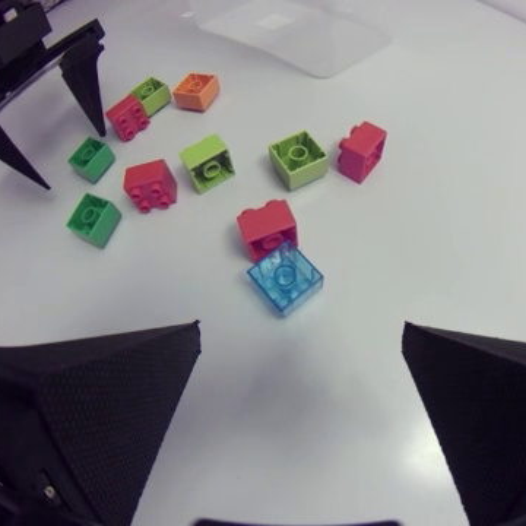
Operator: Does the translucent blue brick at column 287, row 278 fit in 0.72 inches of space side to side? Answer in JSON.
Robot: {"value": false}
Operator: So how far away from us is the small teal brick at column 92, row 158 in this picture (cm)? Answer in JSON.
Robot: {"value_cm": 24.1}
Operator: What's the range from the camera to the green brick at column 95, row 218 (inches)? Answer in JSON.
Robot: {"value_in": 8.3}
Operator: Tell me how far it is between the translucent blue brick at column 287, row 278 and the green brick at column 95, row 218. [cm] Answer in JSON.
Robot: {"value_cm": 15.2}
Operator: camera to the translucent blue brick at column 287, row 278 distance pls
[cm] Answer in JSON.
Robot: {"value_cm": 18.7}
